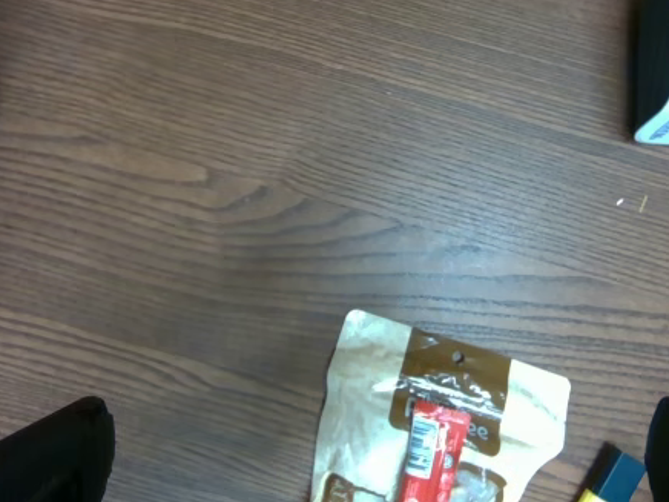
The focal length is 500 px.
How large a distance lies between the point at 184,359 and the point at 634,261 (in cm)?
30.7

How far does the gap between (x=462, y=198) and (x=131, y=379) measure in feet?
0.808

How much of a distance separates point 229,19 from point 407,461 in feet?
1.020

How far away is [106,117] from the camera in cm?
34.0

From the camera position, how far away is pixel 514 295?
324 mm

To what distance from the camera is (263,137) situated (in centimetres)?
33.6

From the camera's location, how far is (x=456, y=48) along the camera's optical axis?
33.4 cm

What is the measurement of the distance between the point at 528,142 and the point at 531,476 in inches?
8.82

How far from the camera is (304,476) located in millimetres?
323

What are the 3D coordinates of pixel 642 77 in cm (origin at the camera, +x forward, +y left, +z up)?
(31.3, -20.4, 11.5)

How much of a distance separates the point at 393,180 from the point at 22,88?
25.3 cm

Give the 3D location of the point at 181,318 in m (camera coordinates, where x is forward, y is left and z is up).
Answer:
(0.331, 0.098, -0.044)

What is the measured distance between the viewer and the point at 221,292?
331 millimetres

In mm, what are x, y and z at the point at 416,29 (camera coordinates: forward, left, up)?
(336, -56, 151)

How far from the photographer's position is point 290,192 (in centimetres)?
33.3

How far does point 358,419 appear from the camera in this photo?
0.323 m

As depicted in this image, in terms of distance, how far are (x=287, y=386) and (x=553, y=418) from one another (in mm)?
174

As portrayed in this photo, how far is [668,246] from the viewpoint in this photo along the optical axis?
0.322m
